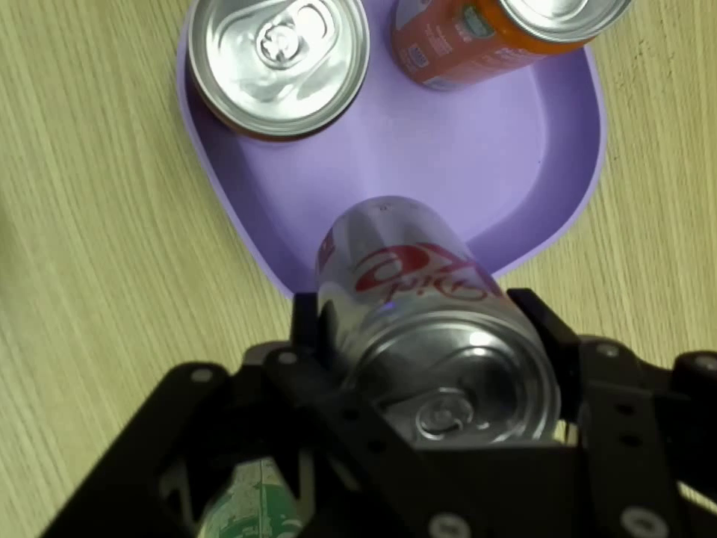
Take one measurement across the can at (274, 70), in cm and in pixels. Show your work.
Actual size ~ 5.3 cm
Edge pixels: (191, 70), (367, 70)
Size in pixels = 367 - 191 = 176 px
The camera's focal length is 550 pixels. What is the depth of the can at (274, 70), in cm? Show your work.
Distance from the camera = focal length * actual size / size in pixels = 550 * 5.3 / 176 = 16.6 cm
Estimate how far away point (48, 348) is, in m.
0.279
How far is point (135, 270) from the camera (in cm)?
27.7
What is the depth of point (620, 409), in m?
0.098
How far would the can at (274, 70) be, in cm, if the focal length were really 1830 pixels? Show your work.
Distance from the camera = focal length * actual size / size in pixels = 1830 * 5.3 / 176 = 55.1 cm
